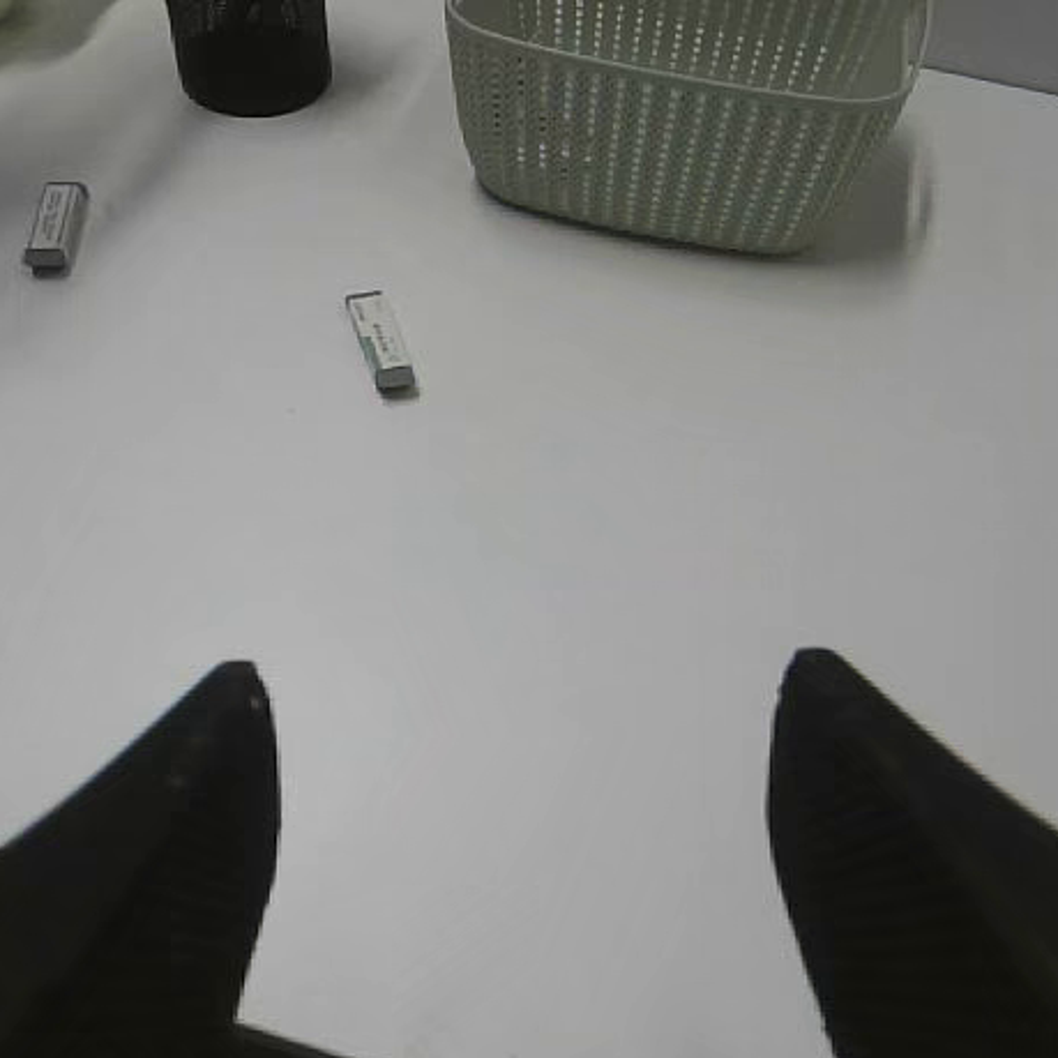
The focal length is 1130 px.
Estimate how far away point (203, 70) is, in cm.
56.4
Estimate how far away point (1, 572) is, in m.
0.396
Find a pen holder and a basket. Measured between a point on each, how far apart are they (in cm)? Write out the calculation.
Pen holder: pixel (250, 56), depth ≈ 55.8 cm
Basket: pixel (720, 125), depth ≈ 47.1 cm
Offset across the image ≈ 22.6 cm
Depth offset = 55.8 − 47.1 = 8.7 cm
Total distance = √(offset across the image² + depth offset²) = √(22.6² + 8.7²) = 24.2 cm
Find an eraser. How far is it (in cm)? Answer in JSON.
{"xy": [49, 254], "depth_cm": 48.4}
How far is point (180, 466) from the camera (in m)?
0.430
